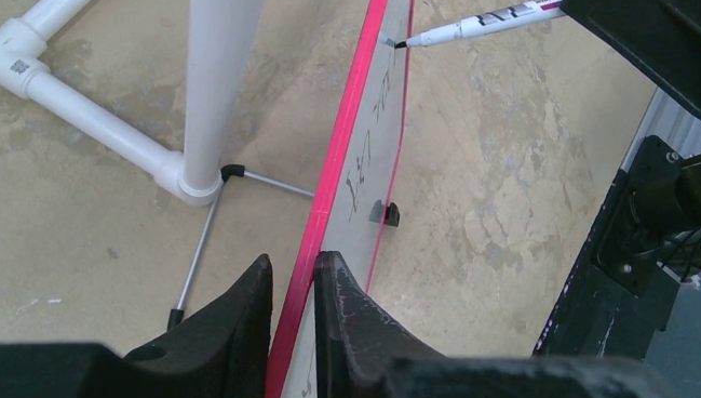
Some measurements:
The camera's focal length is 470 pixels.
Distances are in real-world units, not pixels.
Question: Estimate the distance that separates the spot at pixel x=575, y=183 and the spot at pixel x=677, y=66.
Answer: Approximately 36.5 centimetres

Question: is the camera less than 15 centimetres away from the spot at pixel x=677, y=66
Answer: No

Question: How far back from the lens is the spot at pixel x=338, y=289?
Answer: Approximately 11.2 centimetres

